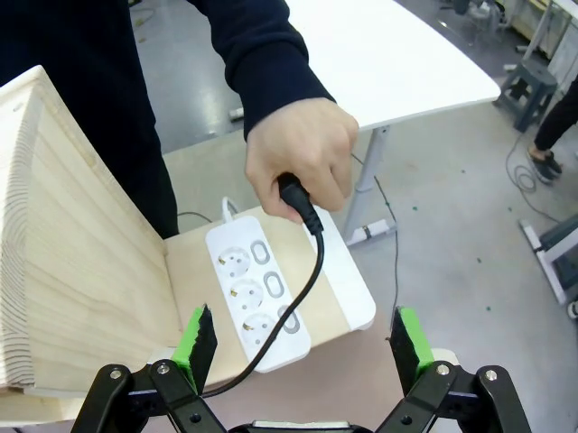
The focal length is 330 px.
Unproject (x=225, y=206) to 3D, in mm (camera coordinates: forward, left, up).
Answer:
(430, 86, 24)

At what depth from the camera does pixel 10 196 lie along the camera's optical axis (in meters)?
0.12

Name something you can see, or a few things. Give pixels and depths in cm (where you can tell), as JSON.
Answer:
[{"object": "plug", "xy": [298, 202]}, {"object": "wooden shelf", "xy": [72, 261], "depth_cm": 16.7}, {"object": "white power strip", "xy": [257, 294], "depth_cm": 34.6}]

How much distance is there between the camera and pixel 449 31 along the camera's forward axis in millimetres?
2454

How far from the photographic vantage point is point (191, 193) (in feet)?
5.17

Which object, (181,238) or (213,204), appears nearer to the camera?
(181,238)

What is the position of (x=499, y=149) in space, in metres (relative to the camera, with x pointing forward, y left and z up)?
(1.759, -1.348, 0.479)

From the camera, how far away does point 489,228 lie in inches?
58.26

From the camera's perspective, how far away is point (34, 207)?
138 millimetres

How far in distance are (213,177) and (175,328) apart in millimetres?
1353

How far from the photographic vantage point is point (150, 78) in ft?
6.74

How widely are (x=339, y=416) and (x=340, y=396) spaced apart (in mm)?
27

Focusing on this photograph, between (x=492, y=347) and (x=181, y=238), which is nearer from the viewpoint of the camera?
(x=181, y=238)

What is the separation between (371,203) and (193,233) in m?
1.24

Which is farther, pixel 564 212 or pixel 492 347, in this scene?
pixel 564 212

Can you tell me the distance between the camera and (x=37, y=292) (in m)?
0.12

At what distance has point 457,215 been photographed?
1511 mm

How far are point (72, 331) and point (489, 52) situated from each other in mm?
3360
